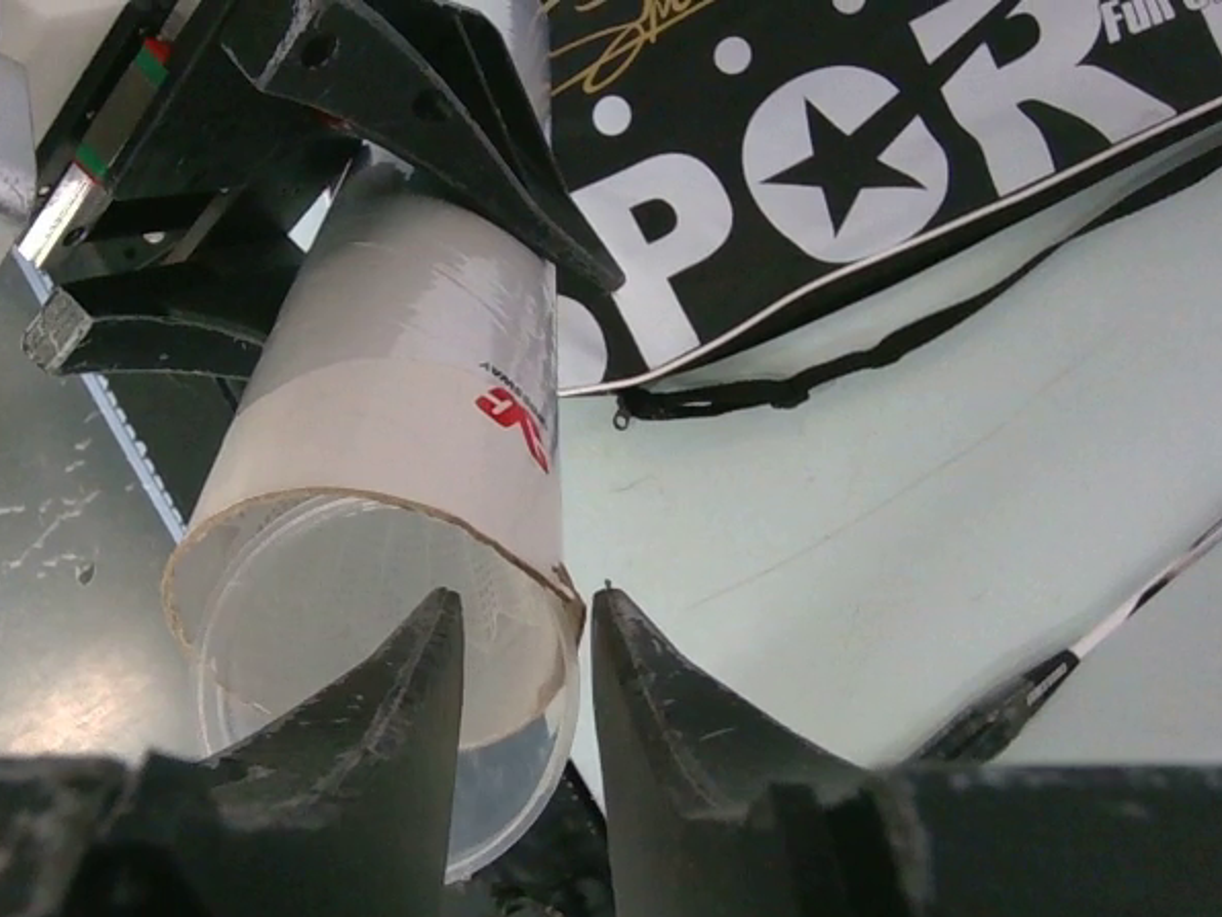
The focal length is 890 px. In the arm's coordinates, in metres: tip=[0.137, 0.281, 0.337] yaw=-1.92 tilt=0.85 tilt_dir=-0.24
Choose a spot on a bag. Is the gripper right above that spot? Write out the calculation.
Bag: at (804, 142)
Going straight down, the gripper lands at: (521, 599)
Gap right in the picture ≈ 0.104 m
Gap up in the picture ≈ 0.182 m
Picture right, in the arm's axes = (cos(yaw), sin(yaw)) = (cos(-1.92), sin(-1.92)) = (-0.342, -0.940)
Picture up, in the arm's axes = (-sin(yaw), cos(yaw)) = (0.940, -0.342)
Move = gap right × picture right + gap up × picture up = 0.104 × (-0.342, -0.940) + 0.182 × (0.940, -0.342) = (0.136, -0.160) m
Target = tip + move = (0.137, 0.281) + (0.136, -0.160) = (0.273, 0.121) m
Distance to move = √(0.136² + (-0.160)²) = 0.210 m
Lined up (within 0.02 m)? 0.210 ≥ 0.02, so no
